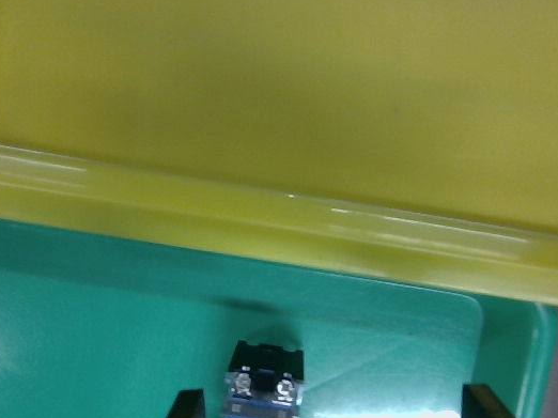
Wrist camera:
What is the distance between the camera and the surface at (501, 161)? 22.4 centimeters
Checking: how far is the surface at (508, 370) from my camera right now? 21.7 centimeters
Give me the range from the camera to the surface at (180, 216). 20.1 centimeters
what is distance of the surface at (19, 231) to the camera 22.6 centimeters
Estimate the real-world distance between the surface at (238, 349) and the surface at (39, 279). 9.6 centimeters
